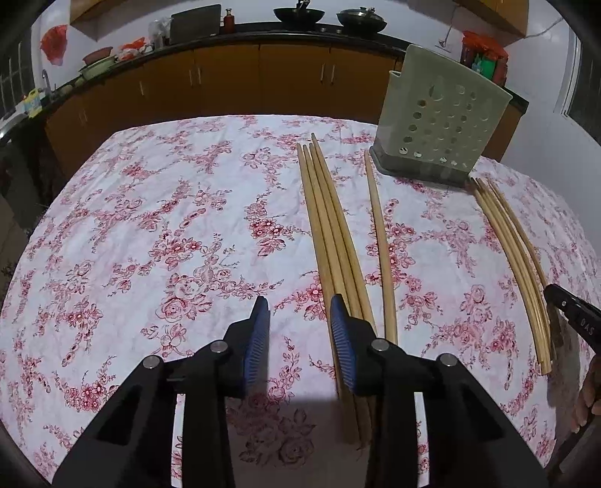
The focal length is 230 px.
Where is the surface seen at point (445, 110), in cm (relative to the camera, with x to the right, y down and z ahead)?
(13.9, -12.7, 16.1)

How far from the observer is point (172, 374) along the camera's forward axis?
2.52 inches

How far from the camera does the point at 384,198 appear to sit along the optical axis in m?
0.20

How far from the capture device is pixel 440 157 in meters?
0.21

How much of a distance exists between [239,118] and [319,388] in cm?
34.0

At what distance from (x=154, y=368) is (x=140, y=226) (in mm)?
145

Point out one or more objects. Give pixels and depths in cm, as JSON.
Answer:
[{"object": "green perforated utensil holder", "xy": [440, 120], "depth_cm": 17.2}]

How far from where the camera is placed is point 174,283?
135 mm

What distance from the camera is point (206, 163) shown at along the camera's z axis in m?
0.22

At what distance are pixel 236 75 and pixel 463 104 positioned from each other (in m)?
1.28

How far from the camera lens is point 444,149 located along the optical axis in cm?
19.9

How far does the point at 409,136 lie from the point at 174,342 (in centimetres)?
25.8

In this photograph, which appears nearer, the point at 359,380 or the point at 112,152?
the point at 359,380

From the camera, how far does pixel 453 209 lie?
0.678 ft

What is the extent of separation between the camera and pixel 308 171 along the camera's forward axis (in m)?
0.22

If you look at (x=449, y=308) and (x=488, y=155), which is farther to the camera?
(x=488, y=155)

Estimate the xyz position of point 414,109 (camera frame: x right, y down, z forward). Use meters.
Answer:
(0.105, -0.123, 0.167)

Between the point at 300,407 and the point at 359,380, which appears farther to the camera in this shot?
the point at 300,407
